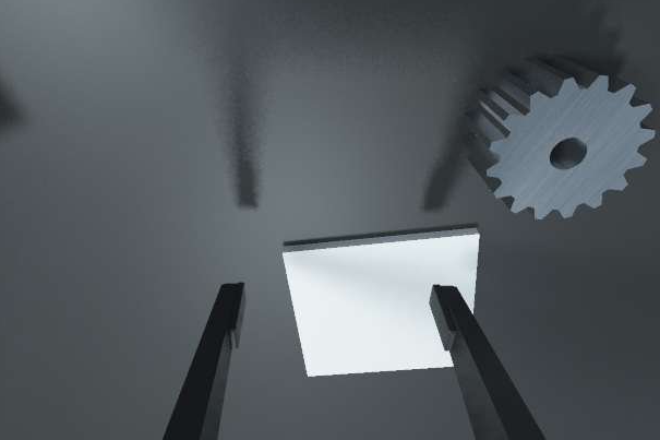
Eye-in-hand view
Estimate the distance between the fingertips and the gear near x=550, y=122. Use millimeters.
Around 78 millimeters.
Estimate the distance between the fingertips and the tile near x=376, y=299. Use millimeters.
Around 41 millimeters.
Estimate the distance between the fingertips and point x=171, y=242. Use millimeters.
Around 69 millimeters.
